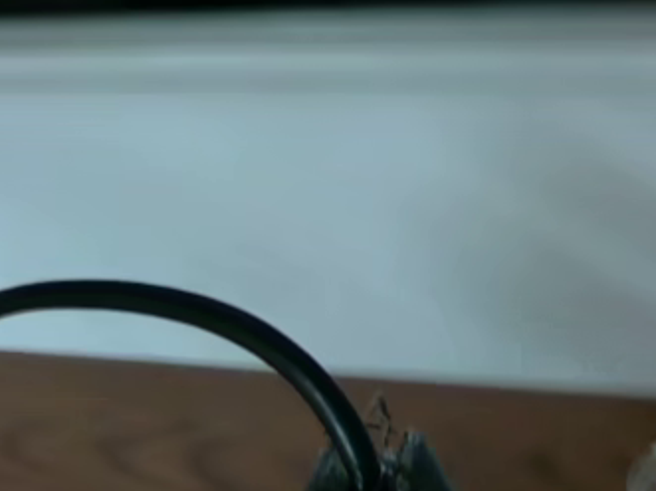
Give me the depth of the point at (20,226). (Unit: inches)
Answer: 22.8 inches
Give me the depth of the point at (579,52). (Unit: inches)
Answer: 15.3 inches
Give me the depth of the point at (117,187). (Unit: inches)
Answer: 20.6 inches
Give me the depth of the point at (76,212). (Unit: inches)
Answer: 21.8 inches
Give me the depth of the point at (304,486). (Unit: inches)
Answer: 24.0 inches
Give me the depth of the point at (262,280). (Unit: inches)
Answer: 23.0 inches
